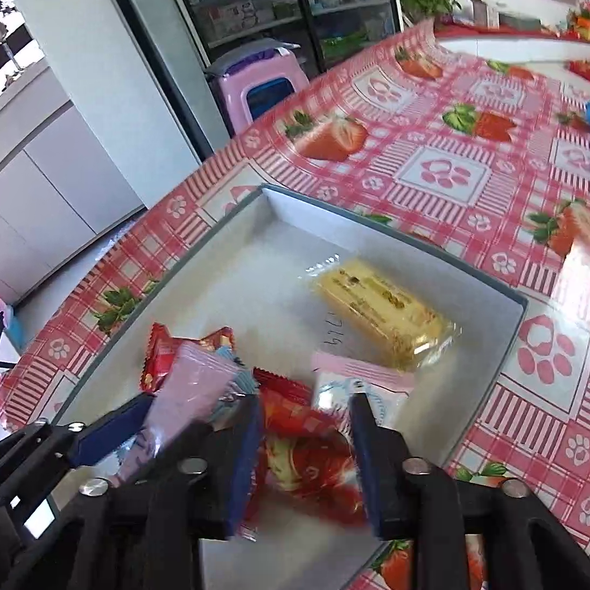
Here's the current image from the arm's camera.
more distant: the tray at (x=243, y=279) or the gold snack packet at (x=414, y=335)	tray
direct distance the tray at (x=243, y=279)–the gold snack packet at (x=414, y=335) (inches)	5
the gold snack packet at (x=414, y=335) real-world length (inches)	3
